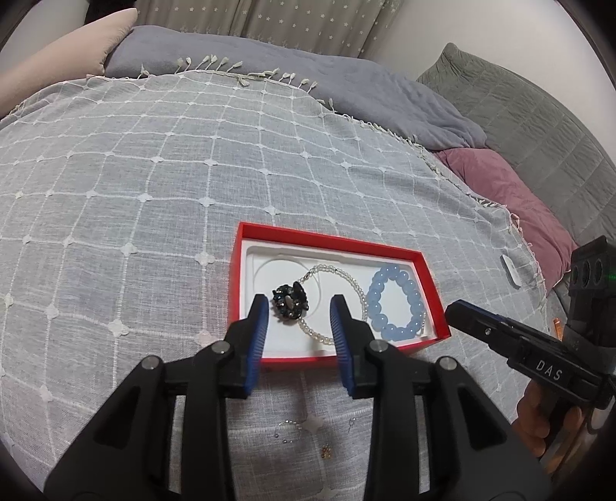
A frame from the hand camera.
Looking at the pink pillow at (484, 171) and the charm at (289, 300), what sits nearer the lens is the charm.
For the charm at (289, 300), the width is 2.1 centimetres.
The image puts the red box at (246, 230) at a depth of 16.2 centimetres.
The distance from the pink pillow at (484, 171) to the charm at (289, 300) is 86.3 centimetres.
